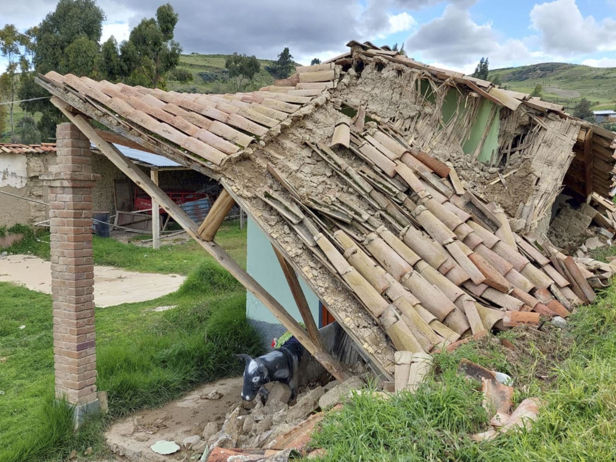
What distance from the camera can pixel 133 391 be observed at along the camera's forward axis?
6.35 meters

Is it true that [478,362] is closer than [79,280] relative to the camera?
Yes

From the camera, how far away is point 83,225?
18.6ft

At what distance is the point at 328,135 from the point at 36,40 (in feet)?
97.9

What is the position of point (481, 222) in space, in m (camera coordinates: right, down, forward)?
(1.83, -0.09, 5.01)

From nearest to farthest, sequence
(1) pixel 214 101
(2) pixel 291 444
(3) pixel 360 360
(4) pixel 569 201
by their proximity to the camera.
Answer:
(2) pixel 291 444 → (3) pixel 360 360 → (1) pixel 214 101 → (4) pixel 569 201

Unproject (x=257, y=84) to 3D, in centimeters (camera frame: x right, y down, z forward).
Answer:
(-478, -1405, 4602)

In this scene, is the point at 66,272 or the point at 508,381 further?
the point at 66,272

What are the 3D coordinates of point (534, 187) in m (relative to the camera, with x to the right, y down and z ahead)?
(2.57, -0.50, 5.37)

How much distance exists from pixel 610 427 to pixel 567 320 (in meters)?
1.76

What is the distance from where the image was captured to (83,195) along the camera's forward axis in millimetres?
5656

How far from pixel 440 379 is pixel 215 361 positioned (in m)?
4.85

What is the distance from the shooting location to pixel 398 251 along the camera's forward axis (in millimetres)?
4386

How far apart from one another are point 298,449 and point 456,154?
415cm

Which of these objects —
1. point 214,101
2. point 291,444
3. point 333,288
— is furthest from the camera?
point 214,101

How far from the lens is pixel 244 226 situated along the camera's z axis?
67.3 ft

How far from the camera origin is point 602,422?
2.56 meters

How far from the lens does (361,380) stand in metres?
4.24

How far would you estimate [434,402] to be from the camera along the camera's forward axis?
2912 millimetres

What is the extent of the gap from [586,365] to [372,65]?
15.3 ft

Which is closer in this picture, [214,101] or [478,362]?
[478,362]

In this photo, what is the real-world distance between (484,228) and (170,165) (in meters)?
13.7

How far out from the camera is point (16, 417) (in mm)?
5976
